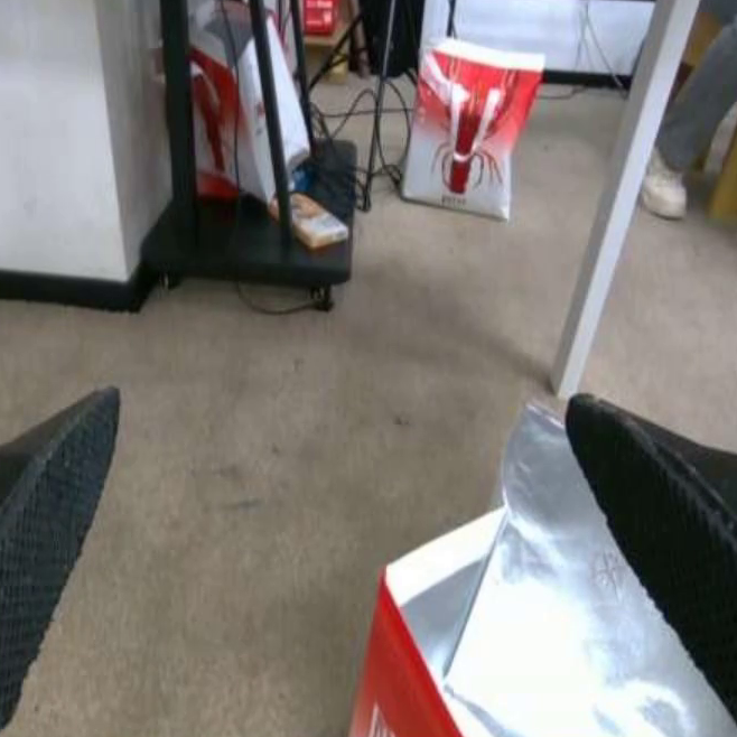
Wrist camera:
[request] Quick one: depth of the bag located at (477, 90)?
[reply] Roughly 1.35 meters
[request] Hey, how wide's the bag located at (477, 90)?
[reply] Roughly 0.26 meters
